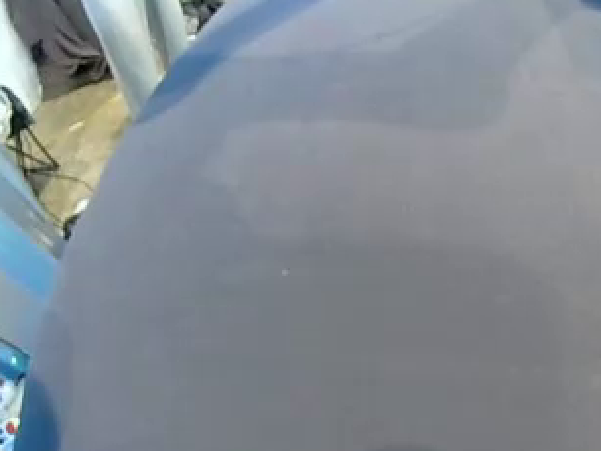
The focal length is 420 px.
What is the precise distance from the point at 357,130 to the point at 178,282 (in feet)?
0.635

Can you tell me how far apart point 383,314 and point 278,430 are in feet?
0.320

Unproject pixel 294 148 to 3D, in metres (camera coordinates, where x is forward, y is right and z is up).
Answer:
(0.362, -0.007, 0.067)

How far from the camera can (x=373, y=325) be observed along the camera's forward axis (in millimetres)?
249

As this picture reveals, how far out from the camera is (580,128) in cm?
31.7

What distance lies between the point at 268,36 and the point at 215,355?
0.418m

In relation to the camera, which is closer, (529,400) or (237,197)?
(529,400)

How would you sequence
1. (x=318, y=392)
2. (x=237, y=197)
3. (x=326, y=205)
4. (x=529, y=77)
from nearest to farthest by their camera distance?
(x=318, y=392) → (x=326, y=205) → (x=237, y=197) → (x=529, y=77)

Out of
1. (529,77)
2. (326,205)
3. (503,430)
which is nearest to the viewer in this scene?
(503,430)

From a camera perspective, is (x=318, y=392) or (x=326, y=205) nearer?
(x=318, y=392)

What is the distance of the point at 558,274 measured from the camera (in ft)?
0.784

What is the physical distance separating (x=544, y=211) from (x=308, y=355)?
201 mm

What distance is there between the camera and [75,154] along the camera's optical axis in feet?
6.497

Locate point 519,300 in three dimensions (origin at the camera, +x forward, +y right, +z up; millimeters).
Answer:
(235, 139, -44)

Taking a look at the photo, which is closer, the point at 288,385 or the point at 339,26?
the point at 288,385

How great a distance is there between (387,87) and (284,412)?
0.310m

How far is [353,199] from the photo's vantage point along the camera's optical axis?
312 mm

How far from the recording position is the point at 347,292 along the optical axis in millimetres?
268

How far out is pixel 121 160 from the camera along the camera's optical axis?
1.400 ft

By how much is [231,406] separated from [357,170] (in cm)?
20.0

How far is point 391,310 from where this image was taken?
0.829 ft

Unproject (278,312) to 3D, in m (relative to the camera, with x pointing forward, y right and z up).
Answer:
(0.272, -0.015, -0.056)

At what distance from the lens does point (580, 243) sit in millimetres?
249
